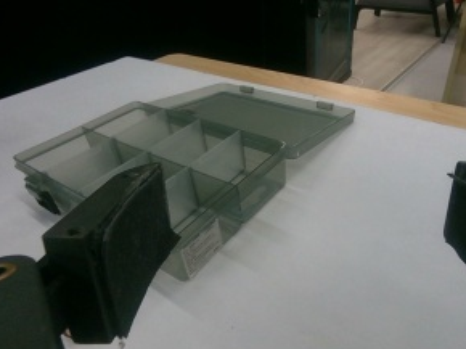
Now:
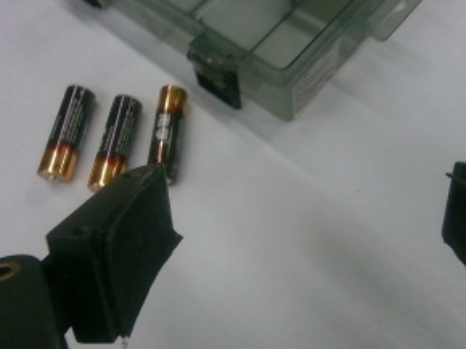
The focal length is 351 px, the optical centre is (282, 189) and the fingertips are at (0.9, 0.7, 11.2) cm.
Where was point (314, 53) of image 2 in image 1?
[197, 229]
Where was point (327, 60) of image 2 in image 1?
[210, 235]
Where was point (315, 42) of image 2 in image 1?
[197, 221]
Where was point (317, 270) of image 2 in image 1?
out of view
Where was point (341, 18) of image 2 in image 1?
[213, 207]
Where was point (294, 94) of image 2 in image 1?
[184, 257]
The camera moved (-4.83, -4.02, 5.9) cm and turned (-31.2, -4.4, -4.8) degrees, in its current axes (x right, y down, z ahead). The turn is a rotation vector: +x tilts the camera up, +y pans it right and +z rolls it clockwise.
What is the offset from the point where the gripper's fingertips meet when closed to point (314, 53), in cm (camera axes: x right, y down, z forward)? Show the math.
Match in image 1: (197, 229)
Lens distortion: small
With the camera's turn undone = (197, 229) rotated by (31.2, 4.4, 4.8) degrees = (224, 22)
Disparity in x = 224 - 314 = -90 px
Pixels from centre = 224 - 282 = -58 px
Depth = (focal length × move right - pixels from centre × move ahead) / disparity = (351 × (-4.83) - (-58) × 5.9) / (-90) = (-1695.33 - (-342.2)) / (-90) = -1353.13 / (-90) = 15.0 cm
Right of the camera = (x - centre x) × depth / focal length = (314 - 282) × 15.0 / 351 = 1.4 cm
Down from the camera = (y - centre y) × depth / focal length = (53 - 189) × 15.0 / 351 = -5.8 cm
Offset = (right, down, depth) - fingertips = (1.4, -5.8, 15.0) - (0.9, 0.7, 11.2) = (0.5, -6.5, 3.8) cm
Between the fingers? no
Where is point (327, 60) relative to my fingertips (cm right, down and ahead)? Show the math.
Match in image 1: (210, 235)
Lens distortion: small
With the camera's turn undone = (210, 235) rotated by (31.2, 4.4, 4.8) degrees = (238, 30)
Disparity in x = 238 - 327 = -89 px
Pixels from centre = 238 - 282 = -44 px
Depth = (focal length × move right - pixels from centre × move ahead) / disparity = (351 × (-4.83) - (-44) × 5.9) / (-89) = (-1695.33 - (-259.6)) / (-89) = -1435.73 / (-89) = 16.1 cm
Right of the camera = (x - centre x) × depth / focal length = (327 - 282) × 16.1 / 351 = 2.1 cm
Down from the camera = (y - centre y) × depth / focal length = (60 - 189) × 16.1 / 351 = -5.9 cm
Offset = (right, down, depth) - fingertips = (2.1, -5.9, 16.1) - (0.9, 0.7, 11.2) = (1.2, -6.6, 4.9) cm
Between the fingers? no
